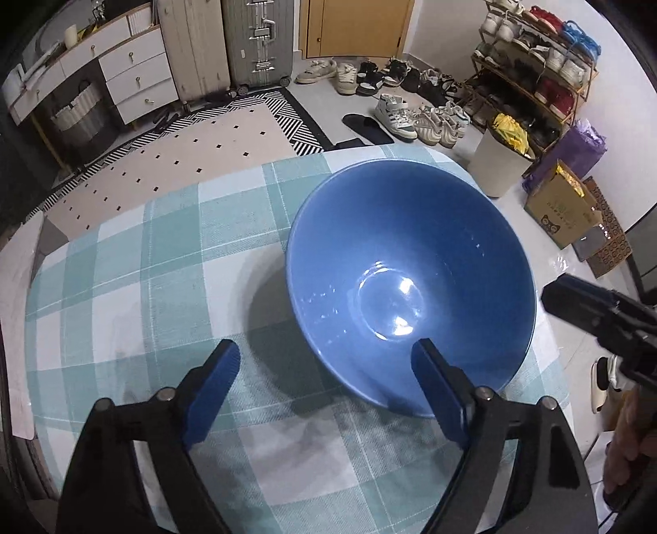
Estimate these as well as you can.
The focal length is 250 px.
Q: Estimate the distance from the camera to the patterned rug at <196, 139>. Answer in cm. Tell me briefly.
A: Its depth is about 92.2 centimetres.
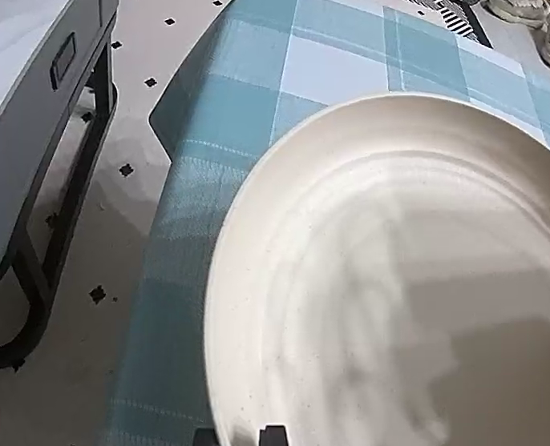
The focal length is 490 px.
Q: Estimate the distance from the camera to the surface at <23, 114>. Answer in cm. Tell me briefly.
A: Its depth is about 43.3 centimetres.
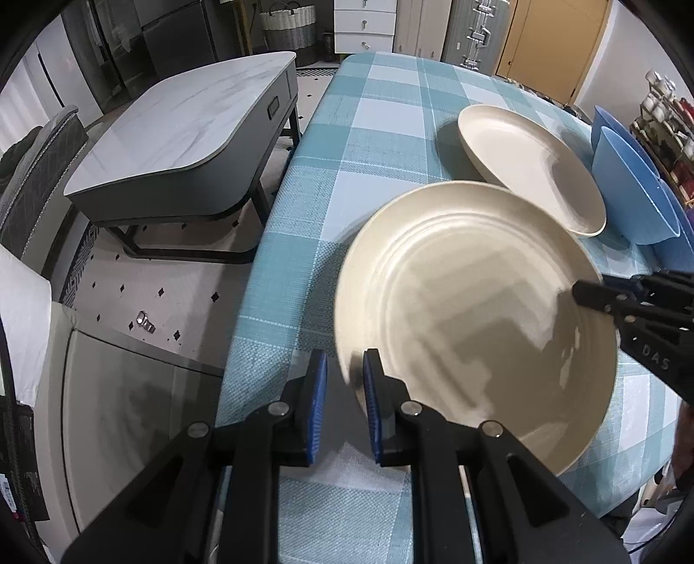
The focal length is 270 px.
Q: Estimate the distance from the camera to the cream ridged plate at <472, 321>. Answer in cm. Tell me briefly.
A: Its depth is about 15.0 centimetres.
